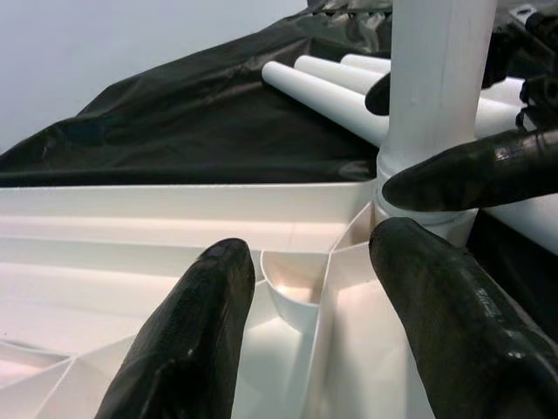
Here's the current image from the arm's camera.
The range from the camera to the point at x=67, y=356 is 183 millimetres.
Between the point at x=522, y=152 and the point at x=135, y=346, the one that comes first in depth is the point at x=135, y=346.
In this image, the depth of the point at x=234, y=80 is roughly 427 millimetres.
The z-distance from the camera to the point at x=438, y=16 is 127 millimetres.
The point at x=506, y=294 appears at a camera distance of 63 millimetres.
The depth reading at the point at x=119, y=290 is 236 millimetres.
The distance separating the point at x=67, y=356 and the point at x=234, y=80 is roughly 344 millimetres.
